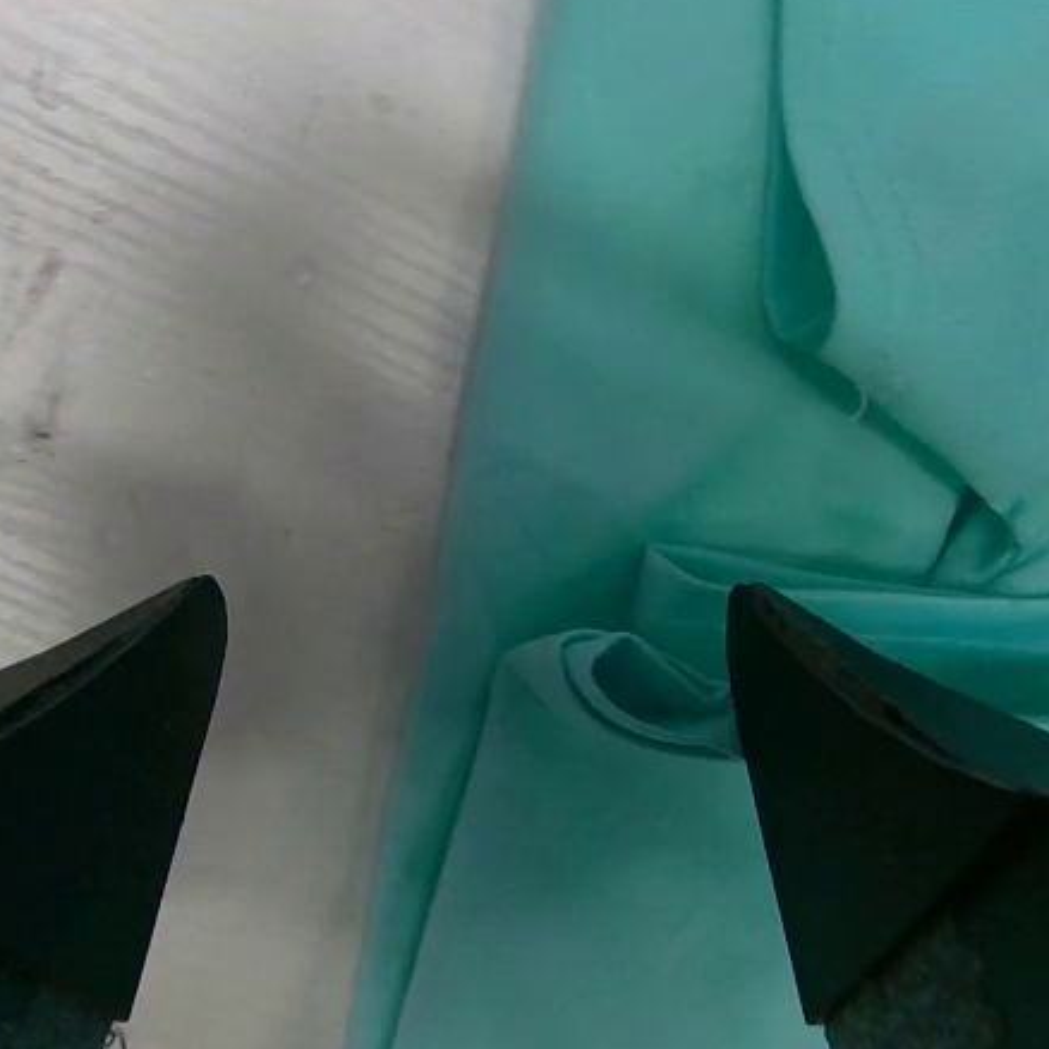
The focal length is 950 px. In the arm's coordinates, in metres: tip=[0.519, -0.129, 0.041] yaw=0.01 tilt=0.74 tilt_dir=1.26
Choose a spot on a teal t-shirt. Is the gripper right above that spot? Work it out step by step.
Teal t-shirt: at (947, 267)
Going straight down, the gripper lands at: (453, 567)
Error right in the image ~ 0.089 m
Error up in the image ~ 0.053 m
Image right, in the arm's axes = (cos(yaw), sin(yaw)) = (cos(0.01), sin(0.01)) = (1.000, 0.010)
Image up, in the arm's axes = (-sin(yaw), cos(yaw)) = (-0.010, 1.000)
Move = error right * image right + error up * image up = 0.089 * (1.000, 0.010) + 0.053 * (-0.010, 1.000) = (0.088, 0.054) m
Target = tip + move = (0.519, -0.129) + (0.088, 0.054) = (0.607, -0.075) m
Length of the move = sqrt(0.088**2 + 0.054**2) = 0.103 m
Lined up (within 0.02 m)? 0.103 >= 0.02, so no
